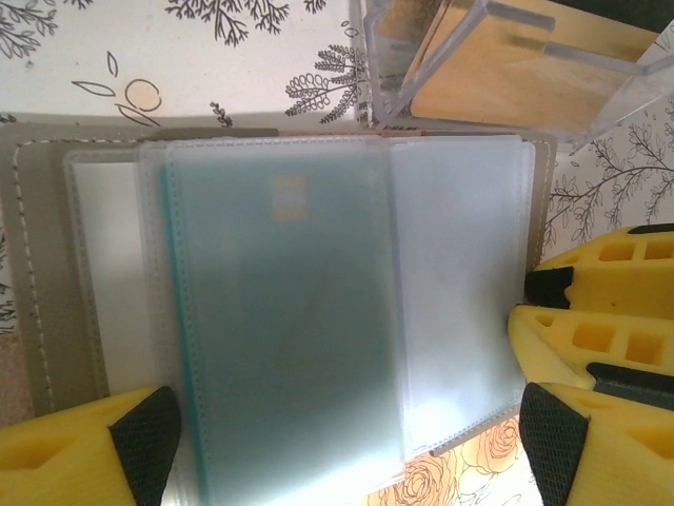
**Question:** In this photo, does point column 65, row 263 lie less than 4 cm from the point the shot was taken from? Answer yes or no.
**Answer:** no

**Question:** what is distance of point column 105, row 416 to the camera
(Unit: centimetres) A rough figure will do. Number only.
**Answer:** 7

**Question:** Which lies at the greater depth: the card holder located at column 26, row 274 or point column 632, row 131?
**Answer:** point column 632, row 131

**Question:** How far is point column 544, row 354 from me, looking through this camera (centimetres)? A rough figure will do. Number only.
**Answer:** 12

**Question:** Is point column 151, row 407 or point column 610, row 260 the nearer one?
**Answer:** point column 151, row 407

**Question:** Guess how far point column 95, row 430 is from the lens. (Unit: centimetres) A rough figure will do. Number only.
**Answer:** 7

